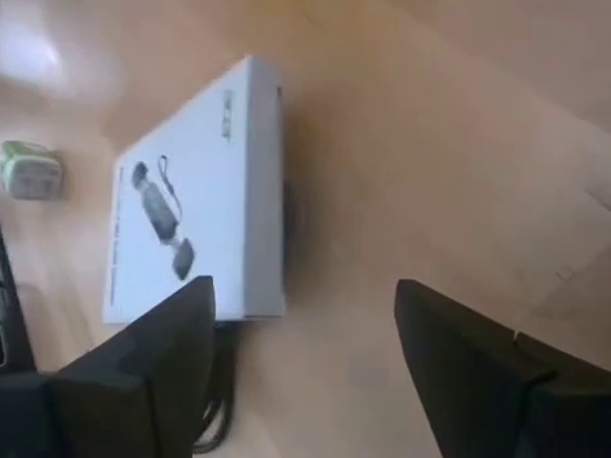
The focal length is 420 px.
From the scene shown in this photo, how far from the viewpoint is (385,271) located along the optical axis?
13.0cm

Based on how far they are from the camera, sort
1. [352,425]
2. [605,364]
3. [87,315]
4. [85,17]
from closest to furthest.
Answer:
[605,364] < [352,425] < [87,315] < [85,17]

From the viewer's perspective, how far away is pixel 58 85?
313 mm

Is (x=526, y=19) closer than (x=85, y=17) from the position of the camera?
Yes

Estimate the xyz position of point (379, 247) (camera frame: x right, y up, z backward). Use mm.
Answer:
(23, -6, -132)

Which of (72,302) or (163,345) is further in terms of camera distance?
(72,302)

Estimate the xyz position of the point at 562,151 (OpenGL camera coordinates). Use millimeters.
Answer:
(62, 19, -103)

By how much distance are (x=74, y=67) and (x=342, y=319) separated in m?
0.280

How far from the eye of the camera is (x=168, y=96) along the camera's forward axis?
213 millimetres

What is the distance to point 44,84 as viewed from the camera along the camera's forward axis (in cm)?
33.2

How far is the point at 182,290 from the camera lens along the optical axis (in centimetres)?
8.6

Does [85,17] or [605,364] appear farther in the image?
[85,17]

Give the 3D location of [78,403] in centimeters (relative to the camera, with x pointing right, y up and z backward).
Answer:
(-1.9, -1.5, -3.4)

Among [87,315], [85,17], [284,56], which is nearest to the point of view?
[284,56]

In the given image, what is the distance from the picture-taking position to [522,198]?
108 mm

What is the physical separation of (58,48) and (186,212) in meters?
0.267

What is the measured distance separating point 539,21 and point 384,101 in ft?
0.147

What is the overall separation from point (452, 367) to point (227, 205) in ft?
0.250

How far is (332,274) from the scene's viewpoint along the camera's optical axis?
0.468 feet

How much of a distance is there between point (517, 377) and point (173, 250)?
115mm

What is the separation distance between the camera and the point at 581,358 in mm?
98

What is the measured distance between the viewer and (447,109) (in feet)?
0.400

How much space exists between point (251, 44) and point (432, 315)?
5.42 inches
